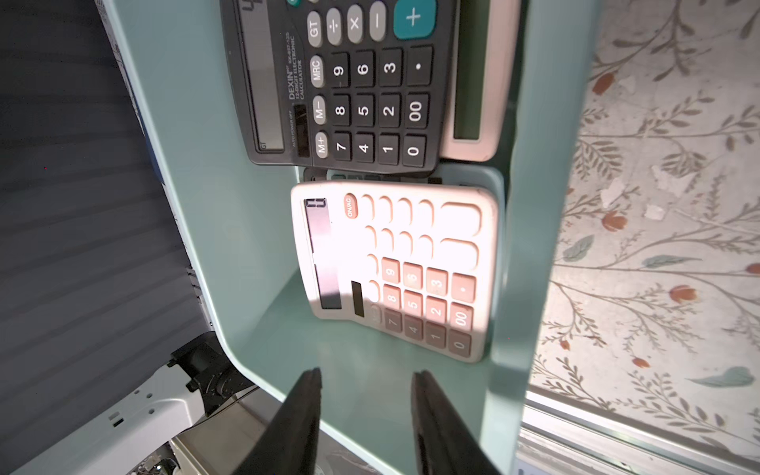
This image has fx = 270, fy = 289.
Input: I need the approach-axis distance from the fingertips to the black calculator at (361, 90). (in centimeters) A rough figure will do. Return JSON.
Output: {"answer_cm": 12}
